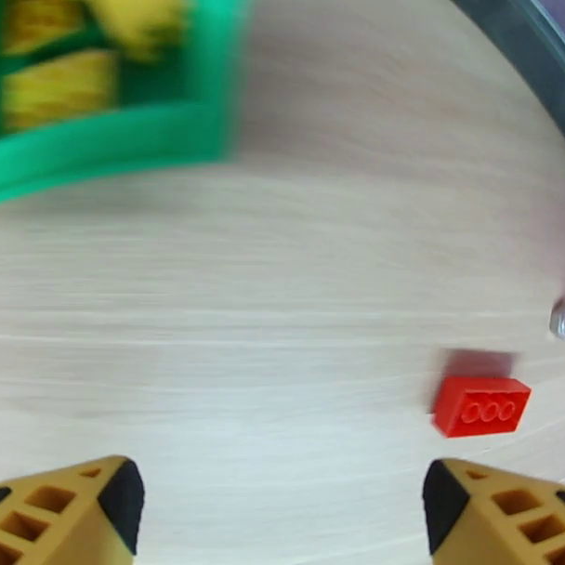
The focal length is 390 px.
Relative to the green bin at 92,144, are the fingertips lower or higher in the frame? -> lower
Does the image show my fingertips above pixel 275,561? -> yes
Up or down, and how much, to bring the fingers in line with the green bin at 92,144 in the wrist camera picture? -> 7.6 cm up
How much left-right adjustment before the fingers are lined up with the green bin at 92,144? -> 6.8 cm left
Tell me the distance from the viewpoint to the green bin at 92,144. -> around 11.8 cm
